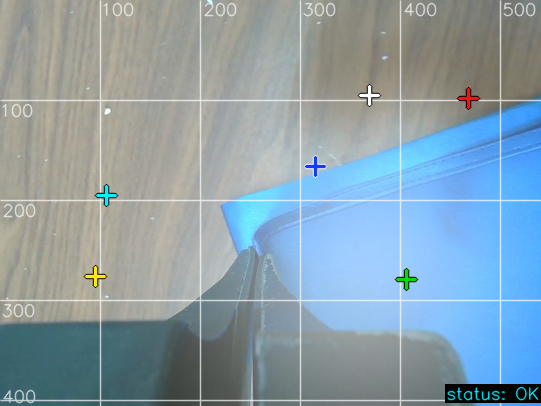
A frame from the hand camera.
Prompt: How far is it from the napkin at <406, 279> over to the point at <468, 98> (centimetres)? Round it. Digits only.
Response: 9

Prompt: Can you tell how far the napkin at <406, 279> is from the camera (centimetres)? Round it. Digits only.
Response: 15

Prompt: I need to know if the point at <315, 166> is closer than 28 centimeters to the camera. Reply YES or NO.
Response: YES

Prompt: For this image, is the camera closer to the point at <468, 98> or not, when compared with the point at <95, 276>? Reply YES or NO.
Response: YES

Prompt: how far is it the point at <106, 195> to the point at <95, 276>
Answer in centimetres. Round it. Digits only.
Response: 5

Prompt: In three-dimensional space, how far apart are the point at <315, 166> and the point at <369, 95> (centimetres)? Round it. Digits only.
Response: 4

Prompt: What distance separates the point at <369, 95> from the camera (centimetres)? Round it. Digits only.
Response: 16

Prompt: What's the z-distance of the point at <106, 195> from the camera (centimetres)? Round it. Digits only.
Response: 20

